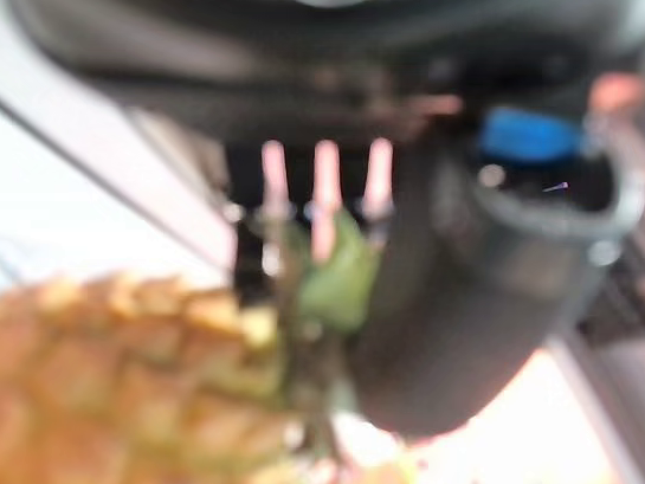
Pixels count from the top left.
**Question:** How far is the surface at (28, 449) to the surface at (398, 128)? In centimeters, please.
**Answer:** About 8.4 cm, straight-line.

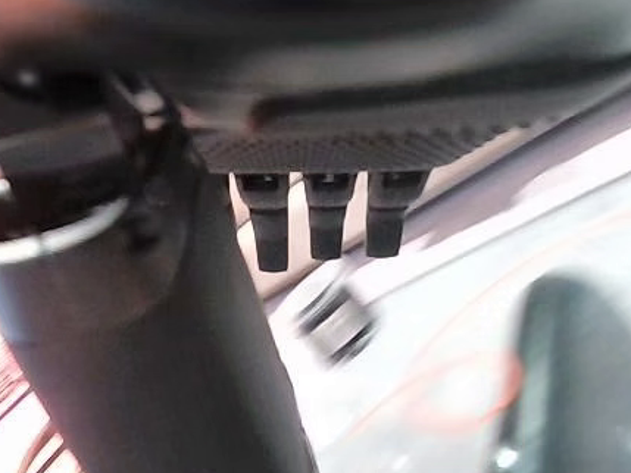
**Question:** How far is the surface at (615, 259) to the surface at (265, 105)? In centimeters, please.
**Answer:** About 19.6 cm, straight-line.

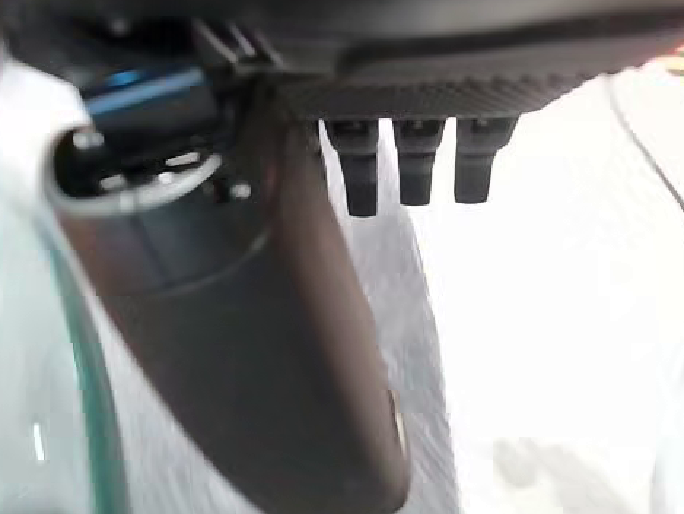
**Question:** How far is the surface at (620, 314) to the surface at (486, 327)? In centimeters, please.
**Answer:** About 11.0 cm, straight-line.

